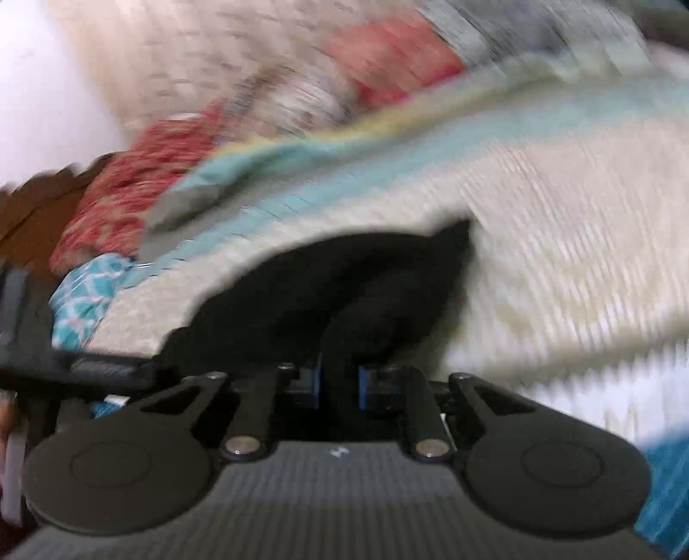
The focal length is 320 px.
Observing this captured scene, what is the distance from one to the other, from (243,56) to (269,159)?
0.827 metres

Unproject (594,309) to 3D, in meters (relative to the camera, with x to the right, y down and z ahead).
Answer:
(0.157, 0.019, 0.147)

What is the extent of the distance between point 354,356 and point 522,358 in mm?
100

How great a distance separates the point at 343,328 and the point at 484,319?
3.94 inches

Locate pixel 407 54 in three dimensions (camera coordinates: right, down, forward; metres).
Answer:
(0.149, -0.457, 0.532)

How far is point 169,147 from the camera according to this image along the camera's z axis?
0.992 meters

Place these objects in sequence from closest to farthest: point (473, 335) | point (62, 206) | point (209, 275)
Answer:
point (473, 335) < point (209, 275) < point (62, 206)

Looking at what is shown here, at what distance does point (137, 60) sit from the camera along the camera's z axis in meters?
1.060

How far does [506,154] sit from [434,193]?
0.326 ft

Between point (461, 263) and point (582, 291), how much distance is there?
0.286ft

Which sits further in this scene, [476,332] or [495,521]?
[476,332]

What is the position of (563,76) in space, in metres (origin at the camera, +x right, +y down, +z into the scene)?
(0.414, -0.361, 0.382)

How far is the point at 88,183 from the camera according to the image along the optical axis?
3.345 feet

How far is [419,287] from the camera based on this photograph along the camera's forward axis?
0.166 meters

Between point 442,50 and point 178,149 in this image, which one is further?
point 178,149

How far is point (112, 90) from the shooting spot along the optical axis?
113.7cm

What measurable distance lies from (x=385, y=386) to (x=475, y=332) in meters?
0.116

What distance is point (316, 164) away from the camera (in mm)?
594

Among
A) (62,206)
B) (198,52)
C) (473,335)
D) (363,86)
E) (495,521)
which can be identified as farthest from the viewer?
(198,52)

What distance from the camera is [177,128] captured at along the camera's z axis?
1039 millimetres

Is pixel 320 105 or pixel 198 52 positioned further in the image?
pixel 198 52

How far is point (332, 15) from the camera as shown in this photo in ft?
3.144

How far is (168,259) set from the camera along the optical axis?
0.683m
